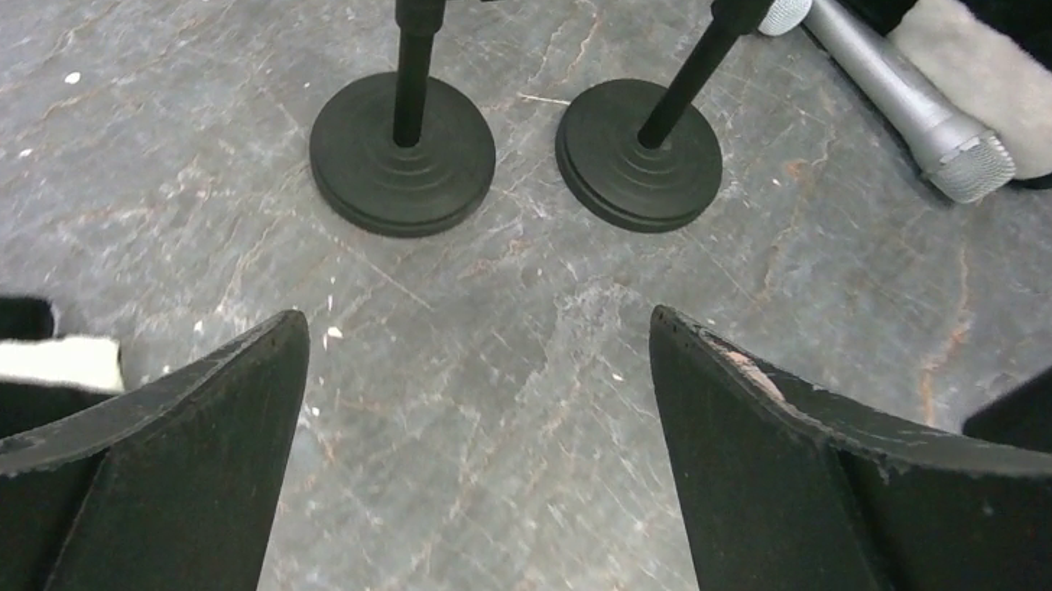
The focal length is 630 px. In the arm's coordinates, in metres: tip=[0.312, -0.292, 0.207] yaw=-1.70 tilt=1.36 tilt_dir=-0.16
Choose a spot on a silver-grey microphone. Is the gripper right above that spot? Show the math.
Silver-grey microphone: at (967, 164)
Going straight down, the gripper lands at: (420, 453)
Offset right in the picture ≈ 0.359 m
Offset up in the picture ≈ 0.189 m
Picture right, in the arm's axes = (cos(yaw), sin(yaw)) = (cos(-1.70), sin(-1.70)) = (-0.129, -0.992)
Picture up, in the arm's axes = (-sin(yaw), cos(yaw)) = (0.992, -0.129)
Move = offset right * picture right + offset up * picture up = 0.359 * (-0.129, -0.992) + 0.189 * (0.992, -0.129) = (0.141, -0.381) m
New position = tip + move = (0.312, -0.292) + (0.141, -0.381) = (0.453, -0.673) m
Length of the move = sqrt(0.141^2 + (-0.381)^2) = 0.406 m
Lined up (within 0.02 m)? 0.406 >= 0.02, so no
